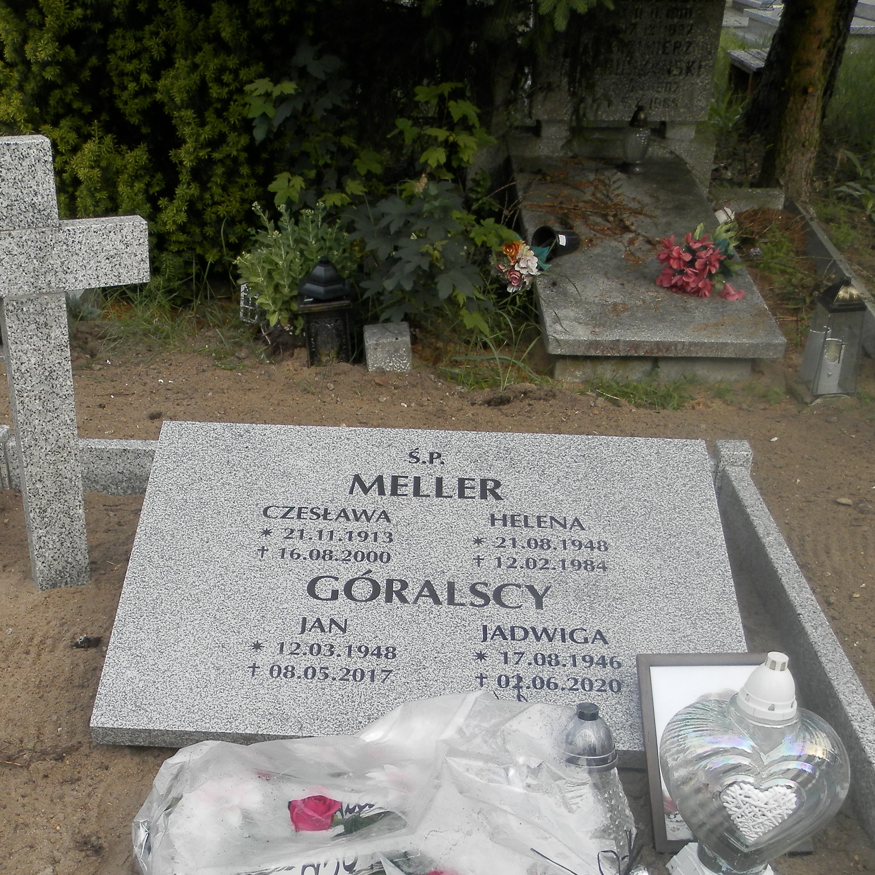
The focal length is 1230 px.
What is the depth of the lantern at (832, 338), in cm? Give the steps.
Opposite edges: (841, 280), (825, 395)
Physical size ≈ 36.0 cm
Size in pixels = √((841 - 825)² + (395 - 280)²) = 116 px
Distance from the camera = focal length × physical size / size in pixels = 1230 × 36.0 / 116 = 381.7 cm
